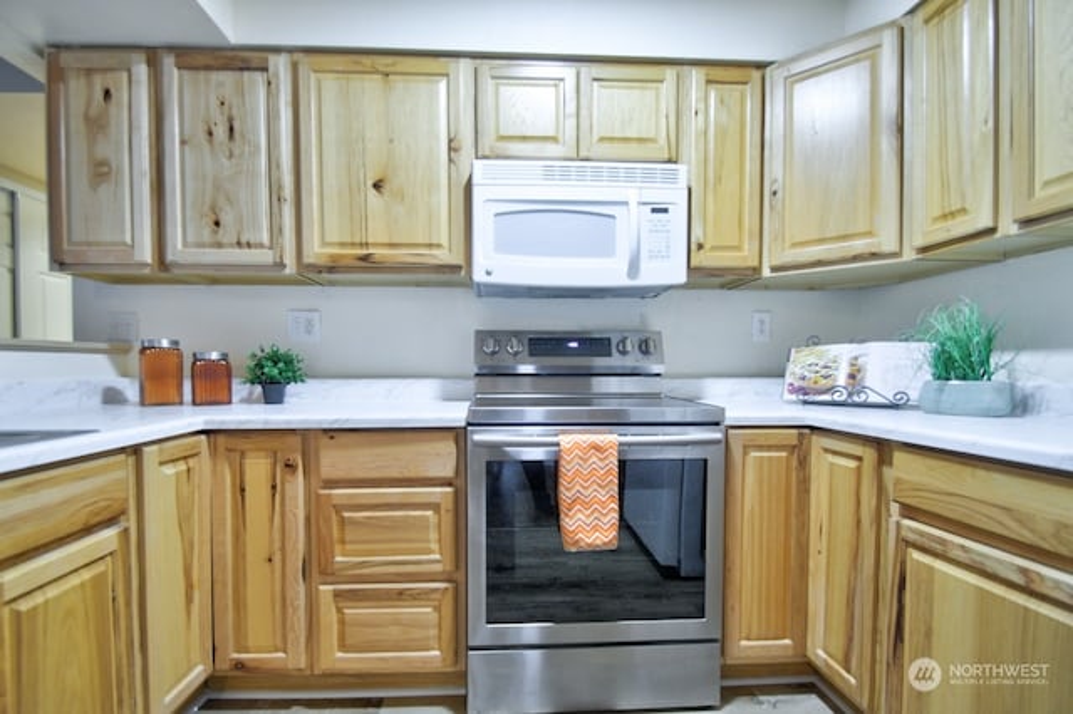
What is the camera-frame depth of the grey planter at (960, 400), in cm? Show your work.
Edges: (918, 398), (1014, 398)
Real size across the view ≈ 25.7 cm
Size in the image = 1014 - 918 = 96 px
Focal length ≈ 490 px
Depth = focal length × real size / size in the image = 490 × 25.7 / 96 = 131.2 cm
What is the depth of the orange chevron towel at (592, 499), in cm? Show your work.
Edges: (587, 433), (586, 552)
Real size across the view ≈ 31.9 cm
Size in the image = √((587 - 586)² + (552 - 433)²) = 119 px
Depth = focal length × real size / size in the image = 490 × 31.9 / 119 = 131.4 cm
